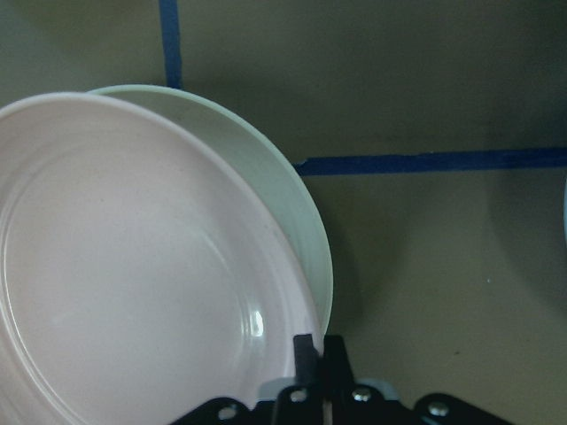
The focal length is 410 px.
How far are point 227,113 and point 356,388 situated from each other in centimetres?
12.8

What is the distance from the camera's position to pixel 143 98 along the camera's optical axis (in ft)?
0.630

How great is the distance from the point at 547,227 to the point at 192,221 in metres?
0.179

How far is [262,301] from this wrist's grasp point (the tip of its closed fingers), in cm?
3.2

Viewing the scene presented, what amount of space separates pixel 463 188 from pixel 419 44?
0.076m

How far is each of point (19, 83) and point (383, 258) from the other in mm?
236

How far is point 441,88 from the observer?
0.677 feet

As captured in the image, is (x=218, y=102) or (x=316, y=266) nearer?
(x=316, y=266)

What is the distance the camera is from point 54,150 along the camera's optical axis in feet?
0.550

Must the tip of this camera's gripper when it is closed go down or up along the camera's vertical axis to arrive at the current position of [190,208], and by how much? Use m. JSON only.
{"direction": "up", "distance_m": 0.060}

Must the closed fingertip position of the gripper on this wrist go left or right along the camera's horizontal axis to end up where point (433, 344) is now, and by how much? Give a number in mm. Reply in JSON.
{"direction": "right", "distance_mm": 72}

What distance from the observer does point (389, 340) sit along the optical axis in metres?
0.239

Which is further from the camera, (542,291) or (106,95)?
(542,291)

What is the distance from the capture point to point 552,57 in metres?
0.196

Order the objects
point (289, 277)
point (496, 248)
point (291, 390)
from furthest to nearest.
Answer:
point (496, 248) > point (289, 277) > point (291, 390)

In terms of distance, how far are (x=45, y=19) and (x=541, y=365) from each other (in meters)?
0.341

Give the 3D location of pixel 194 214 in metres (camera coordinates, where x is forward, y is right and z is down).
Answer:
(0.163, -0.037, 0.001)

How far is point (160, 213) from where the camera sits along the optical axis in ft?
0.550

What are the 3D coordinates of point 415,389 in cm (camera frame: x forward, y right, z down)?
(24.3, 7.6, 10.5)

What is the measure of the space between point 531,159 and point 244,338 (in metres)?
0.166

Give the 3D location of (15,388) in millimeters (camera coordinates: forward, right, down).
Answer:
(205, -137, 89)

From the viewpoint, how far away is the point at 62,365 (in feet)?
0.665

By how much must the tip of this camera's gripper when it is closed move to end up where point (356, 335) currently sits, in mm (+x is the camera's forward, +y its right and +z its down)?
(81, 29, 14)

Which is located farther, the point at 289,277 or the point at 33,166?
the point at 33,166

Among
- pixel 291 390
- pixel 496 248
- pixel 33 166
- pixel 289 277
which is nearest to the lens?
pixel 291 390

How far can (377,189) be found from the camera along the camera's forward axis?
0.727 ft

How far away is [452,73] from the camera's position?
204mm
